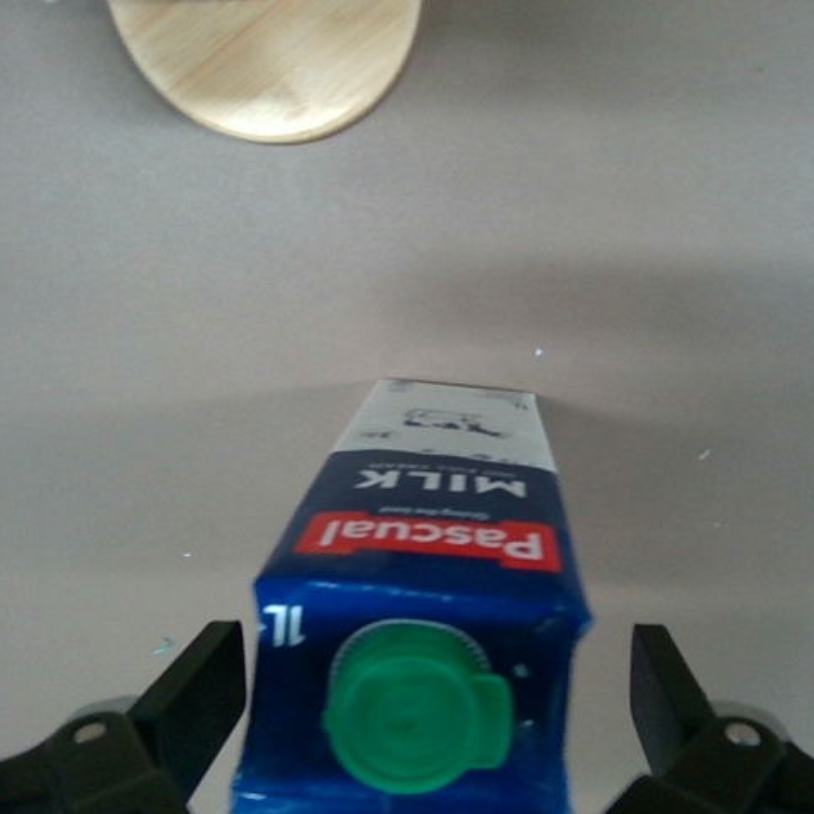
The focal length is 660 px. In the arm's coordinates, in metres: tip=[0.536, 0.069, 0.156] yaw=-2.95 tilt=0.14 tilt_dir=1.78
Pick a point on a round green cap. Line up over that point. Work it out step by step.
Round green cap: at (418, 713)
Where the gripper would land: (437, 662)
Offset right in the image ~ 0.000 m
Offset up in the image ~ 0.016 m (measured in the arm's xy plane; from this camera angle, the point appears below the landing spot)
Image right, in the arm's axes = (cos(yaw), sin(yaw)) = (cos(-2.95), sin(-2.95)) = (-0.982, -0.190)
Image up, in the arm's axes = (-sin(yaw), cos(yaw)) = (0.190, -0.982)
Move = offset right * image right + offset up * image up = 0.000 * (-0.982, -0.190) + 0.016 * (0.190, -0.982) = (0.003, -0.016) m
Goal = tip + move = (0.536, 0.069) + (0.003, -0.016) = (0.539, 0.053) m
Distance to move = sqrt(0.003**2 + (-0.016)**2) = 0.016 m
Lined up already (within 0.02 m)? 0.016 < 0.02, so yes
